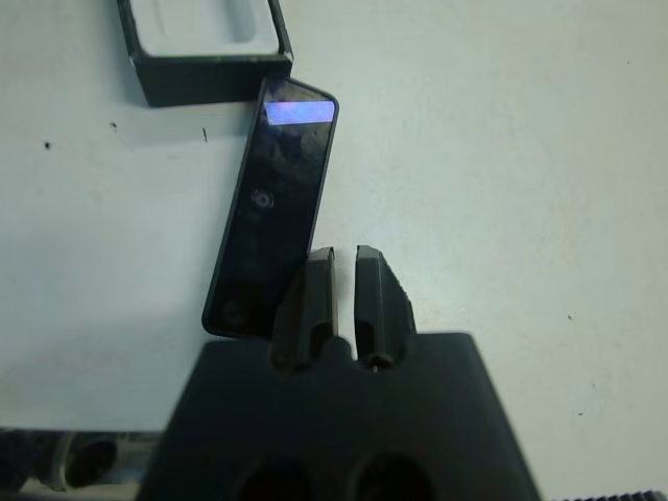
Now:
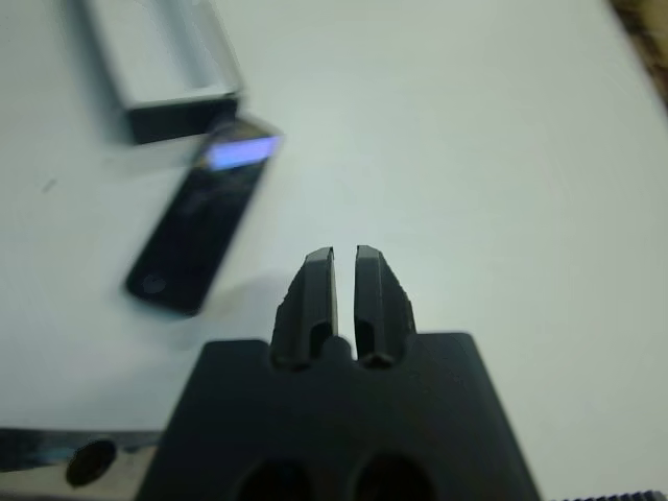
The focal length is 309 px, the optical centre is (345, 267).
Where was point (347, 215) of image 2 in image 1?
[392, 225]
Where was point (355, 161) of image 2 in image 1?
[415, 157]
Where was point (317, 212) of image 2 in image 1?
[358, 217]
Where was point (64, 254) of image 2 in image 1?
[51, 232]
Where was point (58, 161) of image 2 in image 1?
[60, 117]
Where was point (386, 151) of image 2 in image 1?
[456, 150]
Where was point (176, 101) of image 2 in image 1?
[202, 58]
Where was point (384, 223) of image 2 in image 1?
[436, 241]
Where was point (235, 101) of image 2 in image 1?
[277, 66]
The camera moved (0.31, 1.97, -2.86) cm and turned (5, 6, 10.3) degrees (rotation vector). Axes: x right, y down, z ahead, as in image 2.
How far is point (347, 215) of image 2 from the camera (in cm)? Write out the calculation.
Match in image 1: (392, 225)
Lens distortion: small
Corrected for the turn = (392, 225) rotated by (-5, -6, -10.3) degrees = (353, 248)
Disparity in y = 248 - 215 = 33 px
Pixels from centre = 248 - 267 = -19 px
Depth = (focal length × move down - pixels from centre × move ahead) / disparity = (309 × 1.97 - (-19) × (-2.86)) / 33 = (608.73 - 54.34) / 33 = 554.39 / 33 = 16.8 cm
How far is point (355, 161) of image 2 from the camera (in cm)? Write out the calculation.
Match in image 1: (415, 157)
Lens distortion: small
Corrected for the turn = (415, 157) rotated by (-5, -6, -10.3) degrees = (363, 180)
Disparity in y = 180 - 161 = 19 px
Pixels from centre = 180 - 267 = -87 px
Depth = (focal length × move down - pixels from centre × move ahead) / disparity = (309 × 1.97 - (-87) × (-2.86)) / 19 = (608.73 - 248.82) / 19 = 359.91 / 19 = 18.9 cm
